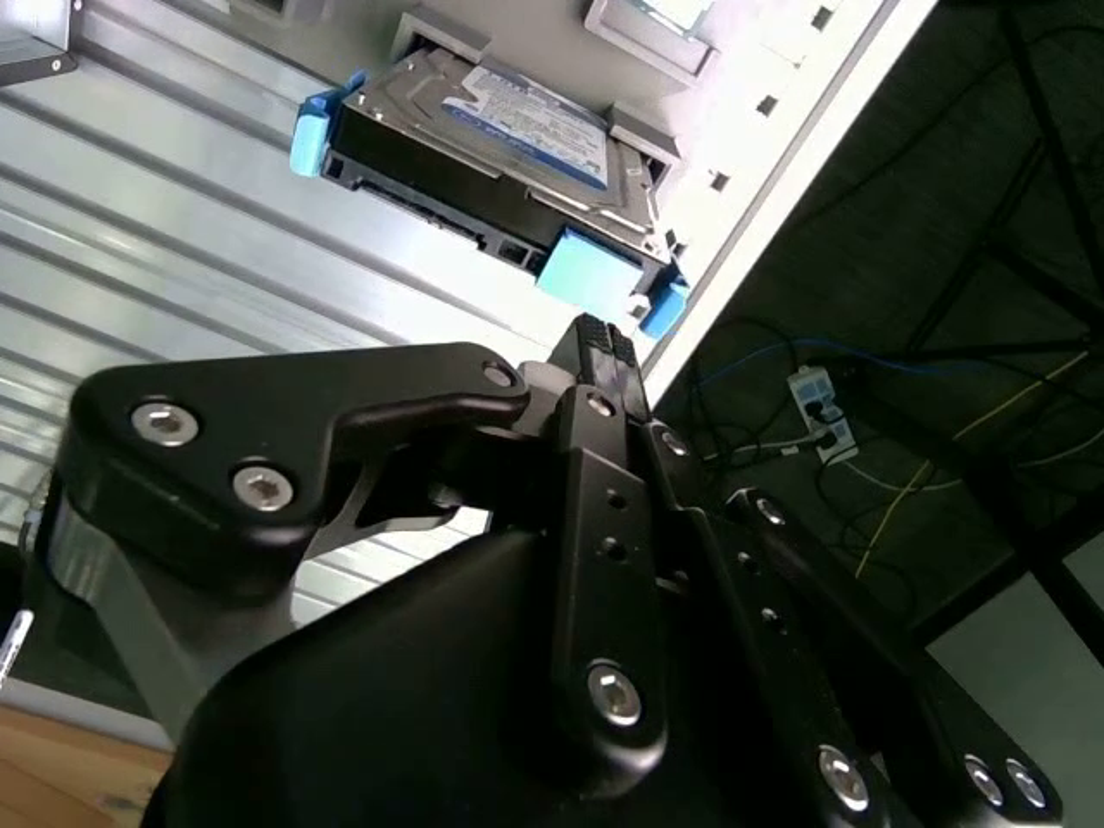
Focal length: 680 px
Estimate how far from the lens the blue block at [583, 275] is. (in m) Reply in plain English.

Looking through the camera, the blue block at [583, 275] is about 0.199 metres away.

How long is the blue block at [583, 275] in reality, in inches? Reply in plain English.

The estimated length of the blue block at [583, 275] is 1.0 inches.

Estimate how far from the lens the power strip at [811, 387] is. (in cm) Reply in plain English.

From the viewpoint of this photo, the power strip at [811, 387] is 134.0 centimetres away.

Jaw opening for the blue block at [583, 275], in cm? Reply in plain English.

For the blue block at [583, 275], the width is 1.8 centimetres.

